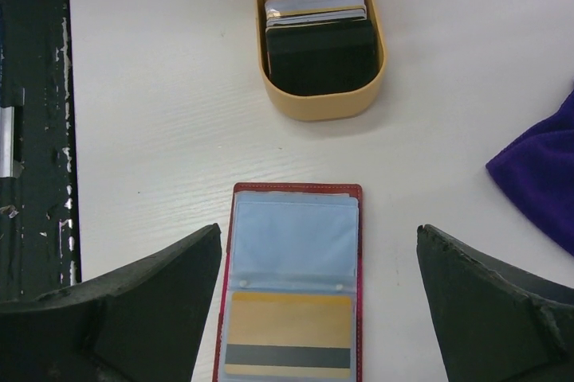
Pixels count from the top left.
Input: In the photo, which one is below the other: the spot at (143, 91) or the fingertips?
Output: The fingertips.
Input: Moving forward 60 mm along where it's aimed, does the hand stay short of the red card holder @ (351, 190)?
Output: Yes.
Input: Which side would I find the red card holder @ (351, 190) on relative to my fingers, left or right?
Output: right
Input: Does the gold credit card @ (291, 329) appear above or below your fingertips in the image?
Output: Below.
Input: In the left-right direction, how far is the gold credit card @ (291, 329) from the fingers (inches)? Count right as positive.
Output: -0.7
